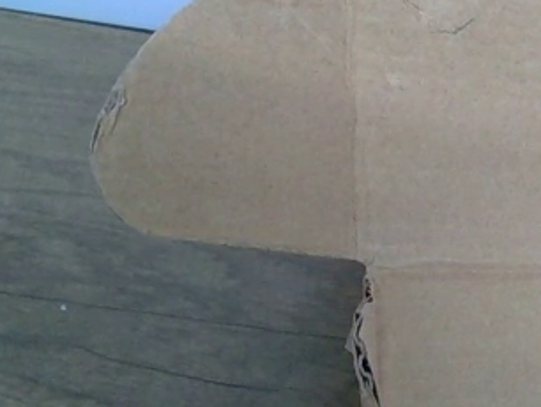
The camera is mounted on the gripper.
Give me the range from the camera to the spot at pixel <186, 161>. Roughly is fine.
12 cm
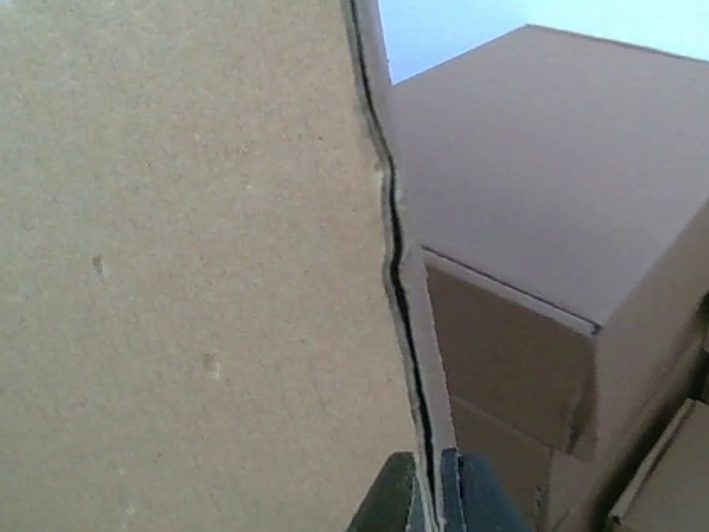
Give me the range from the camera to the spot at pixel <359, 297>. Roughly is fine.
13 cm
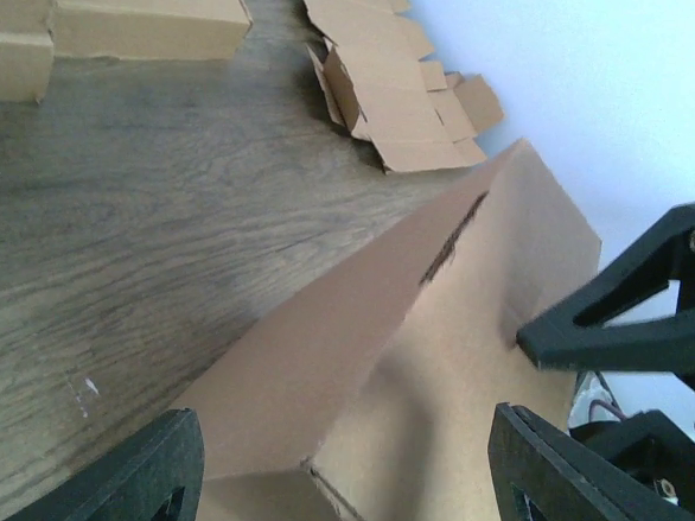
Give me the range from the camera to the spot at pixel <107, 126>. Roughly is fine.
37 cm
